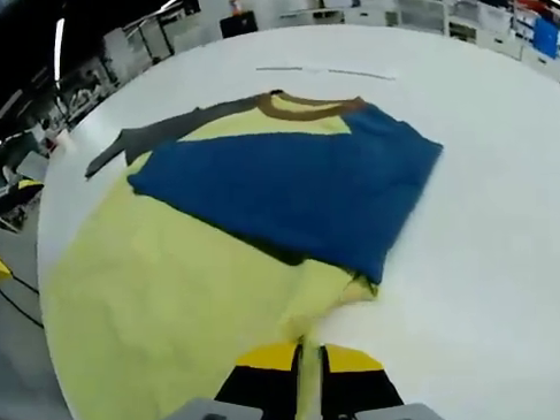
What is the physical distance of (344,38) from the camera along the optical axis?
1.763ft

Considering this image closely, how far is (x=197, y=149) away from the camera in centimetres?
26.5

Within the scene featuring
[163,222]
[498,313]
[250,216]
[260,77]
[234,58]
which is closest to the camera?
[498,313]

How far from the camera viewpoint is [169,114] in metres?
0.416

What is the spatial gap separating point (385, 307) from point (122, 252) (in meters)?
0.230

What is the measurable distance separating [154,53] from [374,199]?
6094 millimetres

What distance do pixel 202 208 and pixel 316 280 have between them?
11.7cm

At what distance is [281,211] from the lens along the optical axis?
6.72 inches

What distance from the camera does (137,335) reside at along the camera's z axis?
0.141 meters

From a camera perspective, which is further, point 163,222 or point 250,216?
point 163,222

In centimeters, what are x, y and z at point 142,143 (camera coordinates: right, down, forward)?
(-22.4, -11.1, 33.9)

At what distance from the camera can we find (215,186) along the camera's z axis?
0.211 metres

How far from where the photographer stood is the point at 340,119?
236 mm

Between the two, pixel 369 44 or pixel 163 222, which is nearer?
pixel 163 222

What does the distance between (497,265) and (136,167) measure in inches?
15.44

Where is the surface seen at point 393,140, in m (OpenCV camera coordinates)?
(0.100, -0.064, 0.196)

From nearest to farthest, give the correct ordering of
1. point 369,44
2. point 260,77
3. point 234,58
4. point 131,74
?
1. point 260,77
2. point 369,44
3. point 234,58
4. point 131,74

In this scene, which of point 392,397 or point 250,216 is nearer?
point 392,397

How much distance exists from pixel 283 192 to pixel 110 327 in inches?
7.24

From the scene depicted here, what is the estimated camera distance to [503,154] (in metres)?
0.164

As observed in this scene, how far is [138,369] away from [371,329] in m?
0.159

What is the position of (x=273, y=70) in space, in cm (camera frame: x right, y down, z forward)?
(-2.0, -27.4, 42.3)

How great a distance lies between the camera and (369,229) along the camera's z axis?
13.9 centimetres
